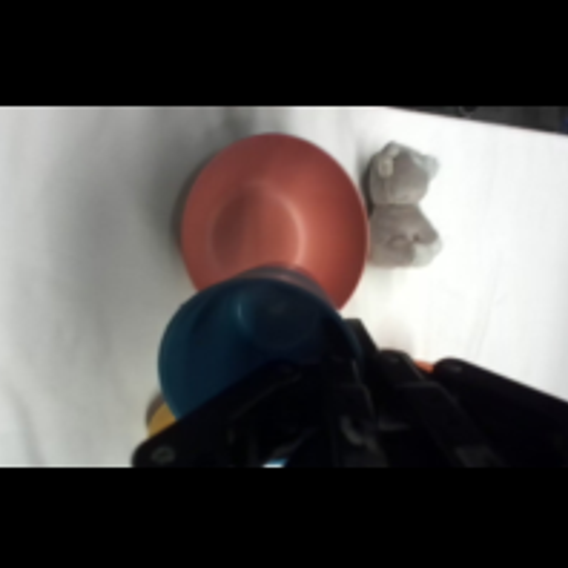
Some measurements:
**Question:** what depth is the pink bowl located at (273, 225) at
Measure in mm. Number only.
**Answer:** 356

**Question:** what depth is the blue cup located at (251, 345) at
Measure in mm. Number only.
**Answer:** 198

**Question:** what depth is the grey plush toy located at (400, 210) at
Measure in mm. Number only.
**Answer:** 365

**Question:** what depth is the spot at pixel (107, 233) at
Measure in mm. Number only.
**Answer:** 299

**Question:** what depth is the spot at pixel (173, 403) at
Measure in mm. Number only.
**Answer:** 139

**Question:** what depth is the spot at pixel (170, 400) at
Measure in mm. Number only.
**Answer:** 139

